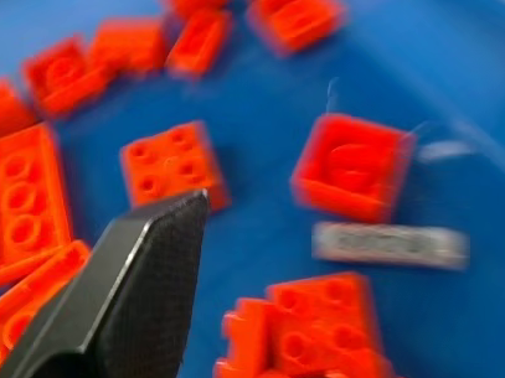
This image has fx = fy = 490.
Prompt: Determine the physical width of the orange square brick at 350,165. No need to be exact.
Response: approx. 4 centimeters

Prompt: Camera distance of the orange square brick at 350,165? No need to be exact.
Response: approx. 18 centimeters

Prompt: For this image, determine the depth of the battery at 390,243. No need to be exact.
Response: approx. 17 centimeters

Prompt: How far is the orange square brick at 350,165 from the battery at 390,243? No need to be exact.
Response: approx. 3 centimeters

